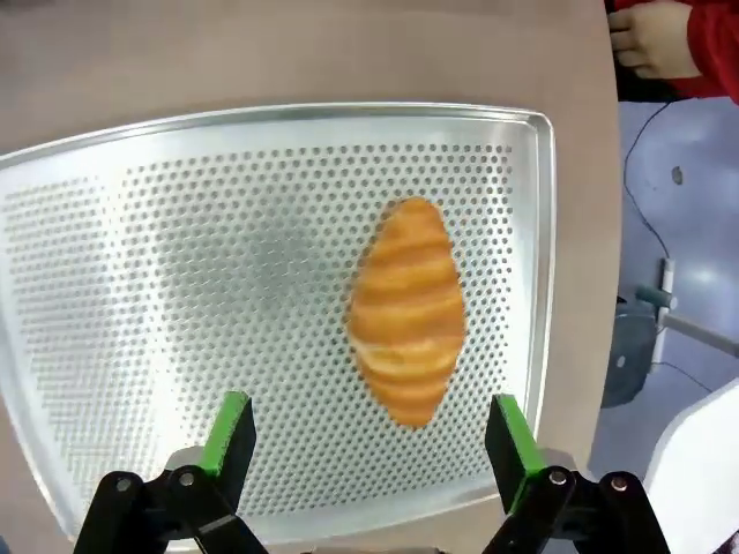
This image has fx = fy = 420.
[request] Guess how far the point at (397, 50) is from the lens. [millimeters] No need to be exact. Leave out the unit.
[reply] 235
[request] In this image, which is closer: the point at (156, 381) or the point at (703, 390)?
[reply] point at (156, 381)
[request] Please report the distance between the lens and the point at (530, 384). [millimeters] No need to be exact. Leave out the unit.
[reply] 306
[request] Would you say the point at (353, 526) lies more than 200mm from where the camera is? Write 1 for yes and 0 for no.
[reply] 1
